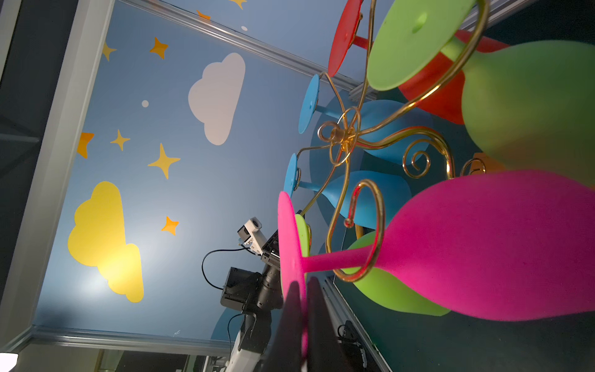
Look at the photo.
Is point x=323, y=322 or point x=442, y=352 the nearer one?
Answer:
point x=323, y=322
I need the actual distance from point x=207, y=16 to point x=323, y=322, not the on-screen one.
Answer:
34.9 inches
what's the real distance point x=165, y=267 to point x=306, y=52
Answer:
34.8 inches
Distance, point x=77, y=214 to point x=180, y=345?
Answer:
21.9 inches
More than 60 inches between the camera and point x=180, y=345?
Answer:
no
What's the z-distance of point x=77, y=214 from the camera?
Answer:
27.1 inches
